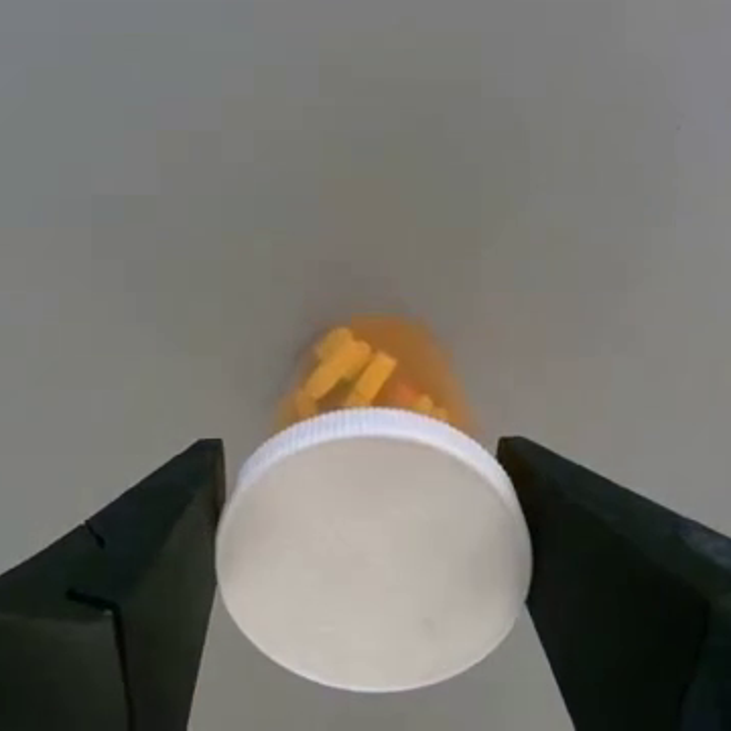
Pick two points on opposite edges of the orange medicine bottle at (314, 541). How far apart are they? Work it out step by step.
Real size ≈ 4.2 cm
Edges: (221, 590), (488, 452)
Size in pixels = √((488 − 221)² + (590 − 452)²) = 301 px
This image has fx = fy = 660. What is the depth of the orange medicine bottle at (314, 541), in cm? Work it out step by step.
Distance from the camera = focal length × real size / size in pixels = 660 × 4.2 / 301 = 9.2 cm
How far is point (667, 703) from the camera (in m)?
0.064
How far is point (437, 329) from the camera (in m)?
0.153
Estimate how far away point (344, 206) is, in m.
0.145
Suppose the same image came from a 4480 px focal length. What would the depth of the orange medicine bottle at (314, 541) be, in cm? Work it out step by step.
Distance from the camera = focal length × real size / size in pixels = 4480 × 4.2 / 301 = 62.5 cm
